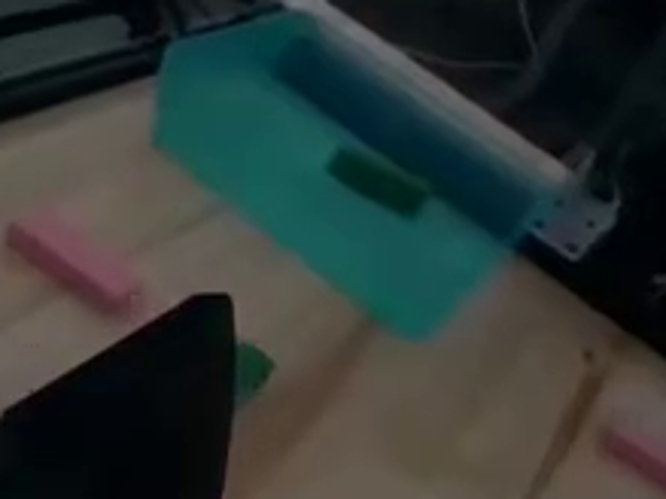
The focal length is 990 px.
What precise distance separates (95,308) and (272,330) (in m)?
0.104

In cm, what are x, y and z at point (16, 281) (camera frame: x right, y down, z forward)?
(-16.7, 1.6, 53.4)

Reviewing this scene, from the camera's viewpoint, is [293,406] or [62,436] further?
[293,406]

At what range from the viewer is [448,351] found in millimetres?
641

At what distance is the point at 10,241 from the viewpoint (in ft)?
1.814

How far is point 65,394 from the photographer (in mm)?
81

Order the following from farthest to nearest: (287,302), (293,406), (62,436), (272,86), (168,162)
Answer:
(272,86)
(168,162)
(287,302)
(293,406)
(62,436)

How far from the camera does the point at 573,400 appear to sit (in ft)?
2.160

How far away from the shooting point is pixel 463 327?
0.668 metres

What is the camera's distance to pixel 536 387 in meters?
0.651

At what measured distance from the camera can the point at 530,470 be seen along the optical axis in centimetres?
58.9

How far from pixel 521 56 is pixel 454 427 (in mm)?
2840

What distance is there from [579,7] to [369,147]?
7.908ft

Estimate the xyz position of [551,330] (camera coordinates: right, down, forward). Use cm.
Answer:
(15.8, 5.7, 70.8)

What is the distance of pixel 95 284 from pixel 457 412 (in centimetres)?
22.6

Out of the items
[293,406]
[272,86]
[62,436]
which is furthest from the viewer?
[272,86]

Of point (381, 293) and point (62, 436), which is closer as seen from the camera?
point (62, 436)

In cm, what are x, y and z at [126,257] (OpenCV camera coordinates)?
(-12.0, 0.3, 58.3)

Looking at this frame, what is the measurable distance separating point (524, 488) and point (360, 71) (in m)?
0.354

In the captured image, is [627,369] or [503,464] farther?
[627,369]

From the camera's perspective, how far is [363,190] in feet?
2.375

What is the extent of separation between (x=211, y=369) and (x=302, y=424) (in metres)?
0.454

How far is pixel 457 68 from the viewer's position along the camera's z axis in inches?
119.05
